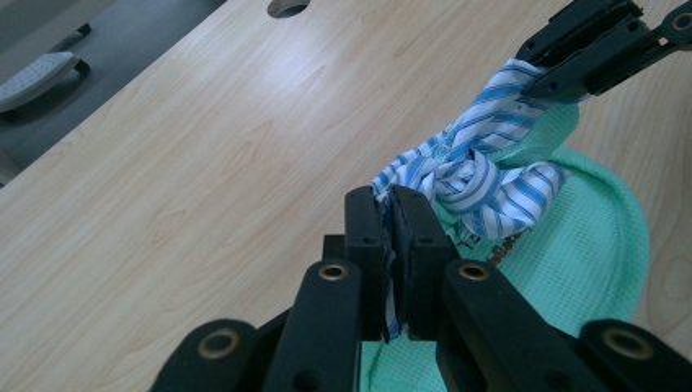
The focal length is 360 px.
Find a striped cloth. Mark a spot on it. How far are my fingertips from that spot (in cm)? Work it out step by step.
Where the fingertips would meet: at (376, 219), depth ≈ 11.4 cm
Striped cloth: at (498, 200), depth ≈ 14.0 cm
Ahead = object depth − fingertip depth = 14.0 − 11.4 = 2.6 cm
Right of the fingertips ≈ 5.1 cm
Down from the fingertips ≈ -0.6 cm
Straight-line distance = √(ahead² + right² + down²) = √(2.6² + 5.1² + (-0.6)²) = 5.8 cm
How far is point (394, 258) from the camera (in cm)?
9.1
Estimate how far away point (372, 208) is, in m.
0.10
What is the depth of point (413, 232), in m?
0.08
